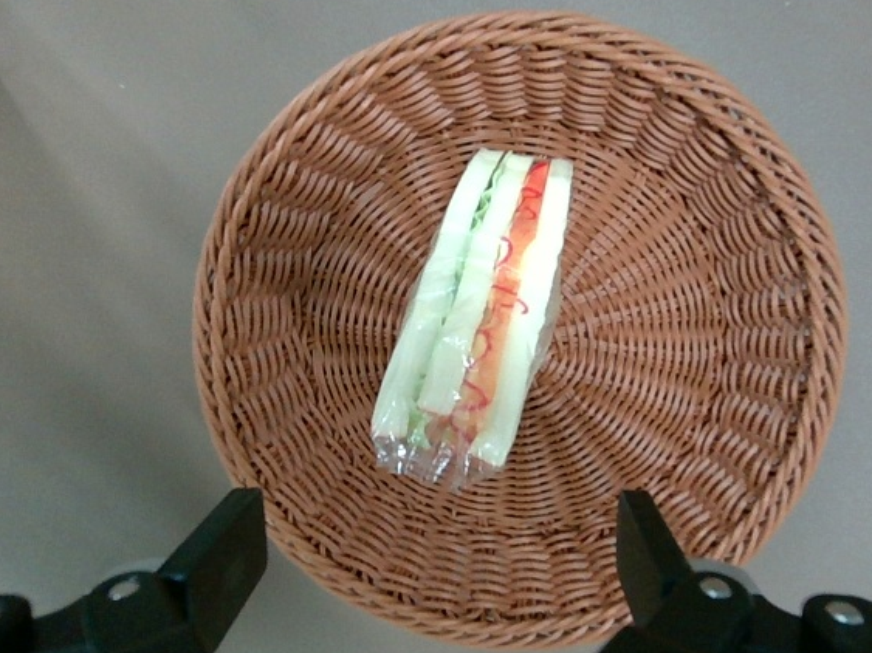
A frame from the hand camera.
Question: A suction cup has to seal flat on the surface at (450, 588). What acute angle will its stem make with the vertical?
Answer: Approximately 57 deg.

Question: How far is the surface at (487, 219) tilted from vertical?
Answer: Approximately 45 deg.

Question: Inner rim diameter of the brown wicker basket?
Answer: Approximately 271 millimeters.

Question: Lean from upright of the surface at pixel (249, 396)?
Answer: Approximately 29 deg.

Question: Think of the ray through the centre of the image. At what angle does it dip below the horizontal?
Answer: Approximately 77 deg.

